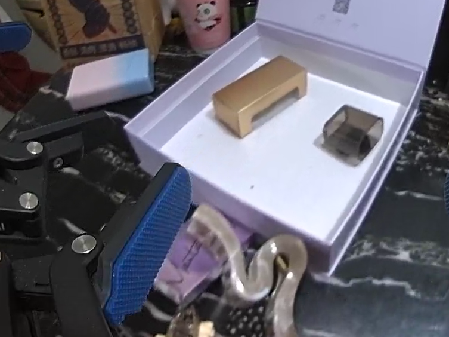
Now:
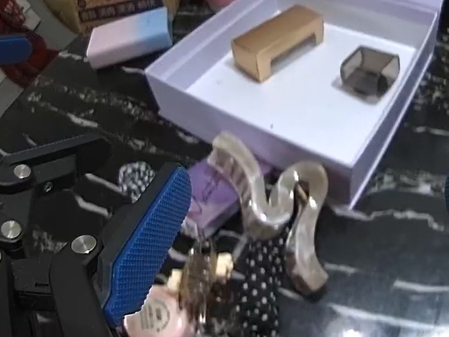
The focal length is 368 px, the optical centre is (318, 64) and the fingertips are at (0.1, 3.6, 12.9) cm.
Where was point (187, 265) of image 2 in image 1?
[170, 330]
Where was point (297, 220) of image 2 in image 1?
[277, 292]
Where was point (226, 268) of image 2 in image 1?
[208, 336]
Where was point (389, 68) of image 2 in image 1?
[373, 130]
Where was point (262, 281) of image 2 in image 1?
out of view
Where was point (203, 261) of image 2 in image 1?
[185, 328]
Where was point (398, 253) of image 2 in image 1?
[375, 320]
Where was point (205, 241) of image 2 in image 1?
[187, 308]
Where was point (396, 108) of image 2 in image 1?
[378, 171]
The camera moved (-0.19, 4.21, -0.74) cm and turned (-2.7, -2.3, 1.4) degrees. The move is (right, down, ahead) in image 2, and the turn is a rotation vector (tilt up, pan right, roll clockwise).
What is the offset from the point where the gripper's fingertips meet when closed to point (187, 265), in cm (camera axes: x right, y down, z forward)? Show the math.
Same point in image 1: (170, 330)
Lens distortion: too large to triangulate
Depth by eye ≈ 20.2 cm
Right of the camera ≈ -8.5 cm
Down from the camera ≈ 13.0 cm
Offset = (right, down, depth) - fingertips = (-8.5, 13.0, 20.2) - (0.1, 3.6, 12.9) = (-8.6, 9.4, 7.3) cm
Between the fingers? no
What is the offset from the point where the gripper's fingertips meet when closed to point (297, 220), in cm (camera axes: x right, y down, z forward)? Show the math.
Same point in image 1: (277, 292)
Lens distortion: too large to triangulate
Depth by eye ≈ 23.5 cm
Right of the camera ≈ -1.4 cm
Down from the camera ≈ 10.7 cm
Offset = (right, down, depth) - fingertips = (-1.4, 10.7, 23.5) - (0.1, 3.6, 12.9) = (-1.5, 7.1, 10.6) cm
Between the fingers? no
